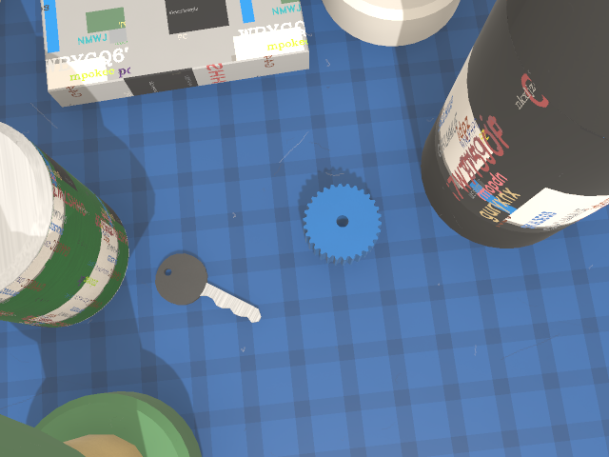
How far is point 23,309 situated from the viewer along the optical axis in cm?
26.1

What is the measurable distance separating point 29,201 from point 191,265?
0.375 ft

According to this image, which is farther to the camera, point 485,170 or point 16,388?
point 16,388

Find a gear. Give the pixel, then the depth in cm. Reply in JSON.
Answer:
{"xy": [343, 212], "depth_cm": 32.4}

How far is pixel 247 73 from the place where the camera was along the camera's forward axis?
354mm

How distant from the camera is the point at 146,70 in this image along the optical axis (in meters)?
0.338

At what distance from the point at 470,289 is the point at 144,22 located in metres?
0.226

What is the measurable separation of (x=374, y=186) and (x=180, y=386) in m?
0.146

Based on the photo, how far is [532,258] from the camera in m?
0.336

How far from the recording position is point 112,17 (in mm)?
345

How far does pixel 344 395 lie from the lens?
12.66 inches

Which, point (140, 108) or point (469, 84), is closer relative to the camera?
point (469, 84)

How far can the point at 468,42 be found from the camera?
36.4cm

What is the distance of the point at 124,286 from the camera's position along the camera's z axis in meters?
0.335

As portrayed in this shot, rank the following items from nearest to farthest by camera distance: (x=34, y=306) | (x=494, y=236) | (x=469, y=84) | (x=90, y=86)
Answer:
(x=469, y=84) < (x=34, y=306) < (x=494, y=236) < (x=90, y=86)

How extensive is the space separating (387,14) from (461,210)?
111mm

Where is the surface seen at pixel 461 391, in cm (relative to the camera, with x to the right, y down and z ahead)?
(8.0, 8.3, 32.2)

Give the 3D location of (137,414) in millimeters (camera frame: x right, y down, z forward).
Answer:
(-75, 84, 287)
